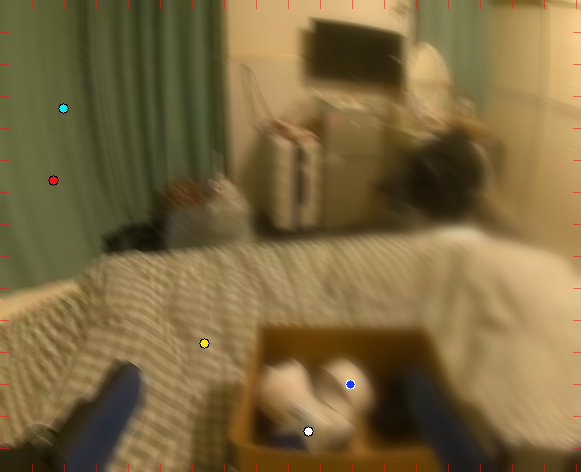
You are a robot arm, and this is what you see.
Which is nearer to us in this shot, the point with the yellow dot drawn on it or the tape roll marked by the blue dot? The tape roll marked by the blue dot, I think.
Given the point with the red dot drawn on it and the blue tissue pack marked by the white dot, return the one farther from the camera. That would be the point with the red dot drawn on it.
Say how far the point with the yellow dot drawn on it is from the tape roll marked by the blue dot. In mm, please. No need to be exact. That's roughly 217 mm.
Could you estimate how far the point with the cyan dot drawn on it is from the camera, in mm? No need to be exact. Roughly 1359 mm from the viewpoint.
